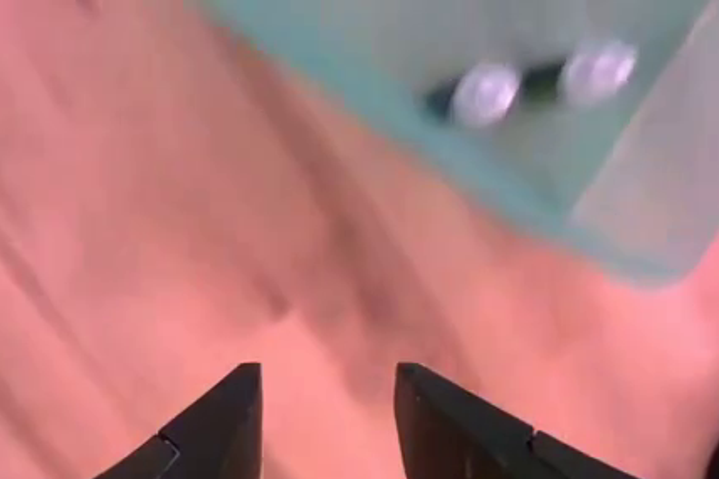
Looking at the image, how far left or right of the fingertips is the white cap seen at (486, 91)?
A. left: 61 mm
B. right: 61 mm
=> B
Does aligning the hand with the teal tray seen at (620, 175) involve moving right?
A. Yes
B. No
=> A
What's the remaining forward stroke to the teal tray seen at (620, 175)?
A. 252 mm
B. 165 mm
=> B
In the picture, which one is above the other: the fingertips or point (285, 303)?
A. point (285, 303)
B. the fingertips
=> A
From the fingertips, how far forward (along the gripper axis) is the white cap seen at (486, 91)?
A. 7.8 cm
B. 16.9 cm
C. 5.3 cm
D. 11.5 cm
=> D
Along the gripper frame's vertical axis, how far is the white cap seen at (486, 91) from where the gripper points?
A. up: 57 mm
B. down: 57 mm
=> A
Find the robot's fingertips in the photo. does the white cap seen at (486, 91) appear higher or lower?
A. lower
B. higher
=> B
